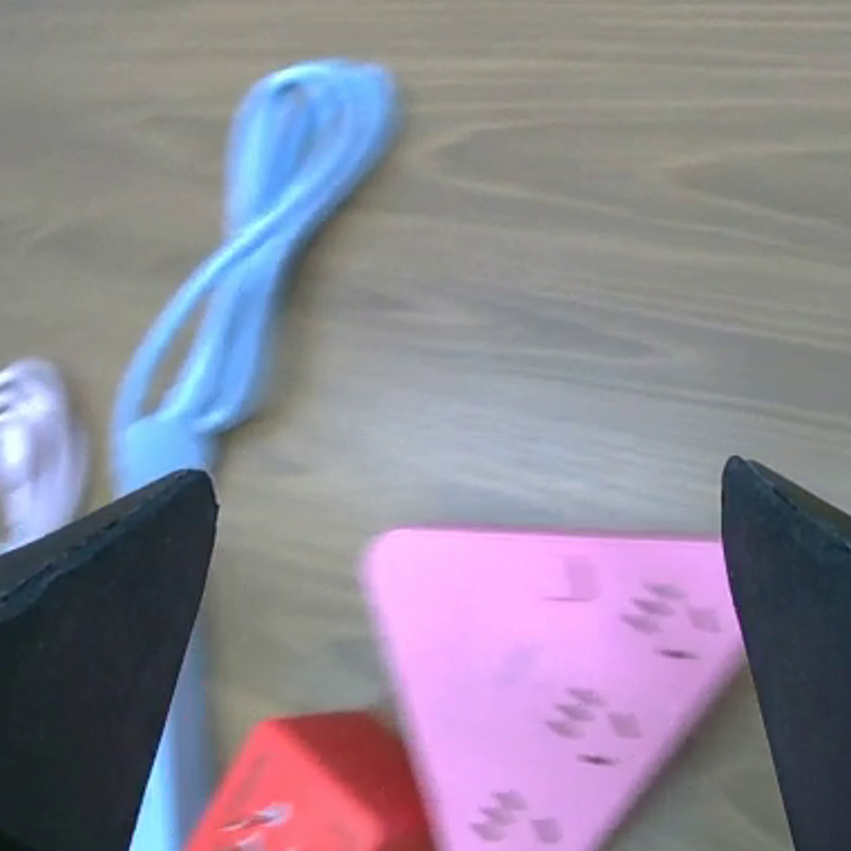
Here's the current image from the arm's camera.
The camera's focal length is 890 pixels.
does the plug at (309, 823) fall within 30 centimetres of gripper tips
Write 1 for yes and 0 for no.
1
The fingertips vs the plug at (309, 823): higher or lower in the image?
higher
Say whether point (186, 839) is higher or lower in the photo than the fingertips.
lower
